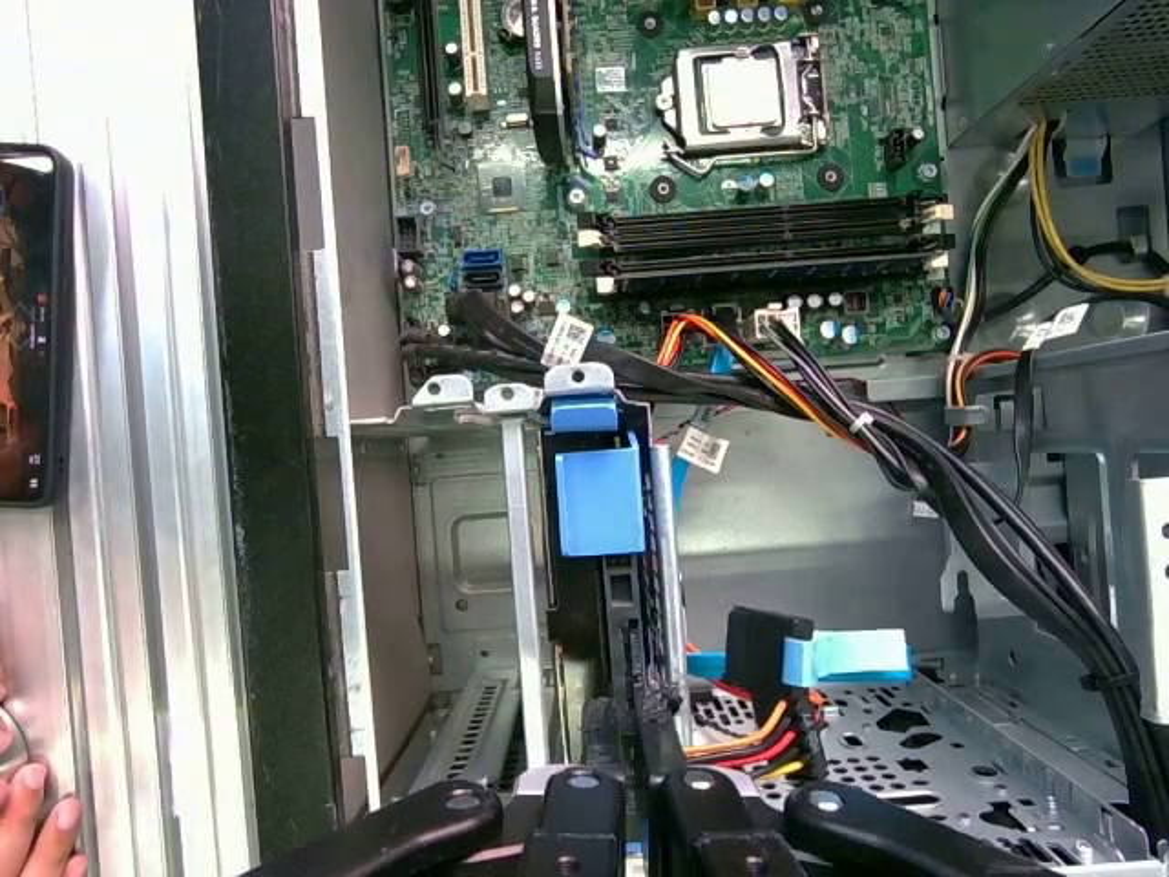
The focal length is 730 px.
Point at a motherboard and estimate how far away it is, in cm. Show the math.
Position in the image: (618, 165)
Opposite edges: (395, 179), (941, 179)
Size in the image = 941 - 395 = 546 px
True size: about 24.3 cm
Depth = focal length * true size / size in the image = 730 * 24.3 / 546 = 32.5 cm
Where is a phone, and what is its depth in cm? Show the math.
Position in the image: (33, 172)
Opposite edges: (37, 147), (37, 505)
Size in the image = 505 - 147 = 358 px
True size: about 16.4 cm
Depth = focal length * true size / size in the image = 730 * 16.4 / 358 = 33.4 cm
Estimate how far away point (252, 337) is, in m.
0.163
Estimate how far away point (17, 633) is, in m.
0.340
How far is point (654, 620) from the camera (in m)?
0.190
